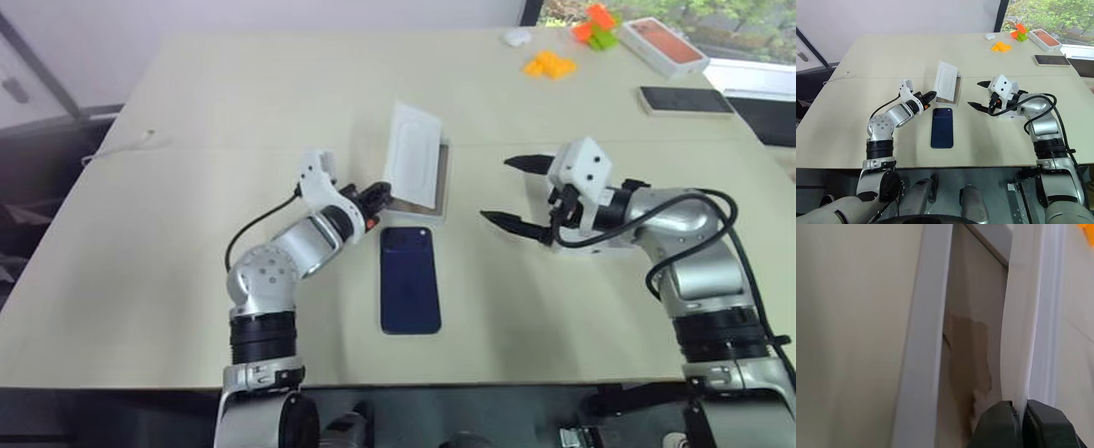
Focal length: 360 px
distance to the point at (x=907, y=259) minus distance to the point at (x=867, y=339) = 3.3 cm
larger camera distance the point at (x=869, y=403) or the point at (x=1087, y=418) = the point at (x=1087, y=418)
the point at (x=841, y=292) depth = 13.0 cm
camera depth of the point at (x=1071, y=432) = 7.0 cm
the point at (x=926, y=385) distance to camera = 12.7 cm
